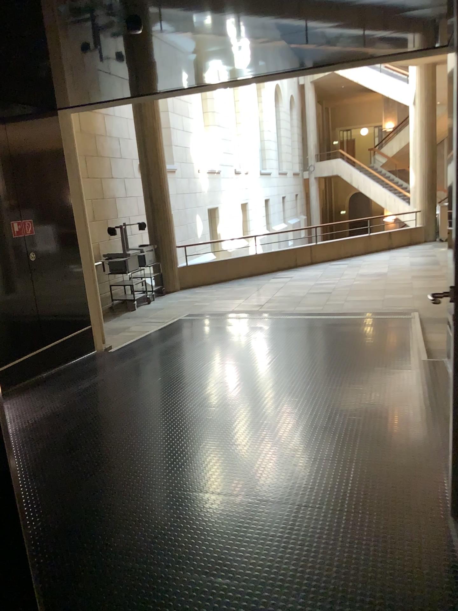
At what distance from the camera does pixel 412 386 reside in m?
4.02

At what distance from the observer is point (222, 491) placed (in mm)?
2771

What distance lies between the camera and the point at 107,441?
3510 mm

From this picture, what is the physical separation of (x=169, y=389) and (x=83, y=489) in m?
1.60

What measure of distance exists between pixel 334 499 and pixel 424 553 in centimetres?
55

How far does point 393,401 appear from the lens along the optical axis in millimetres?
3809

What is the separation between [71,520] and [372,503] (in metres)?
1.51

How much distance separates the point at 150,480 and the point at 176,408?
1.14 meters

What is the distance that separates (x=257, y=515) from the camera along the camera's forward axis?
8.26 ft

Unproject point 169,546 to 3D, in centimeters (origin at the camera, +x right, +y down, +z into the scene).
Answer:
(-27, 113, 232)

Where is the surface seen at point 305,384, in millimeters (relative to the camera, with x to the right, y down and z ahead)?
(661, 730, 4336)

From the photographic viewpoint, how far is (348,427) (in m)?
3.49

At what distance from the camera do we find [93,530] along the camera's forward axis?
247cm

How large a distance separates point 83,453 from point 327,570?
1845 mm

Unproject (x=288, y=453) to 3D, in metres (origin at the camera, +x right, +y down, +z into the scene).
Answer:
(0.38, 0.97, 3.20)

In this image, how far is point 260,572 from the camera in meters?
2.11

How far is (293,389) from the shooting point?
14.0ft
